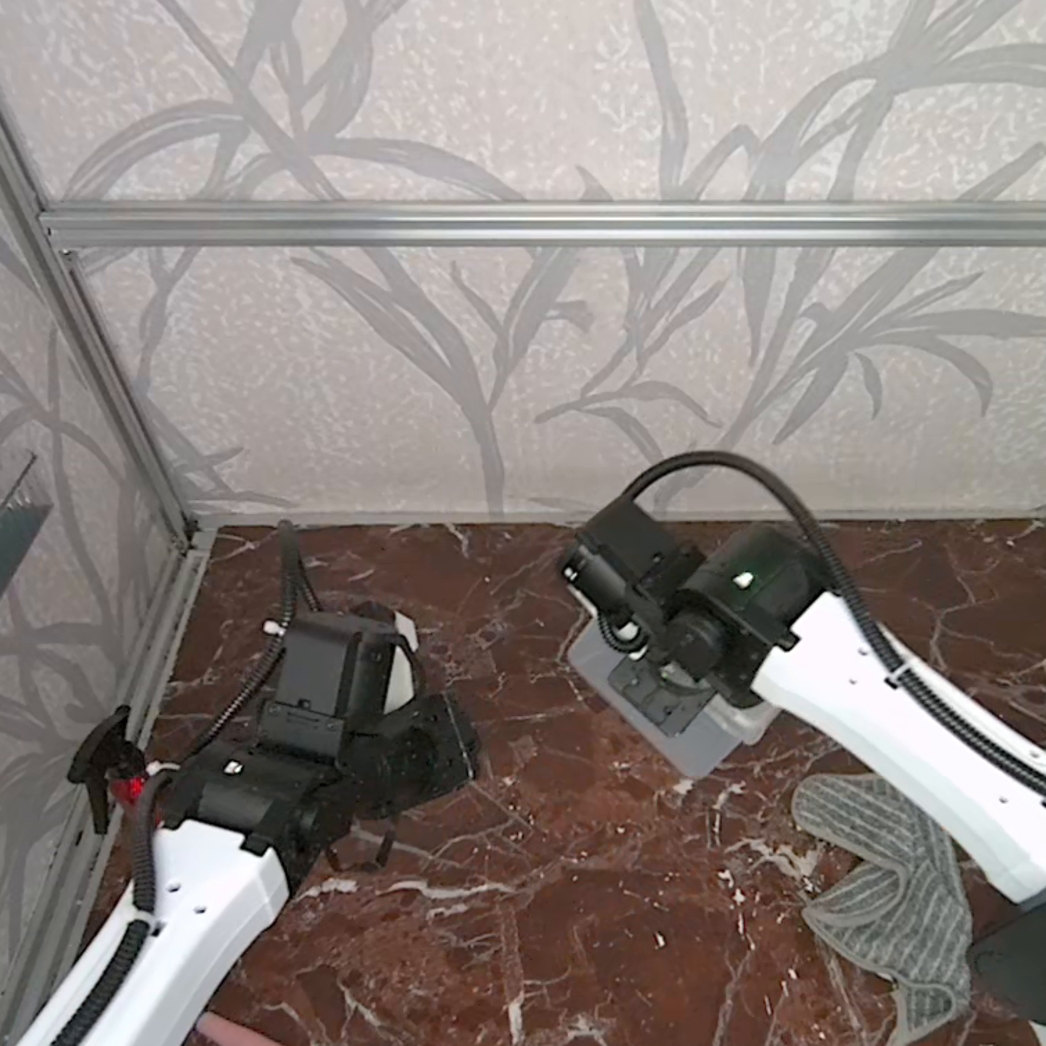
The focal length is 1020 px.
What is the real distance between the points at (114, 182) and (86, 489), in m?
0.317
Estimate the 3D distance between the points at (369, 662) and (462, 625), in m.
0.531
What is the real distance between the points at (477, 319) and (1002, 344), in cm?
56.0
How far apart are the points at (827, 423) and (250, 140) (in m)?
0.658
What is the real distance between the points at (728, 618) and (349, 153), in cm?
64.7
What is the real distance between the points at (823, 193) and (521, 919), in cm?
72.9
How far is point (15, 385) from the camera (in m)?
0.962
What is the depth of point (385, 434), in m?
1.172
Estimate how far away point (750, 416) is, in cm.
116.2
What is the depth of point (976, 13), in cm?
84.4
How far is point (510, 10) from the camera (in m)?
0.838
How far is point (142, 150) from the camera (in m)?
0.921
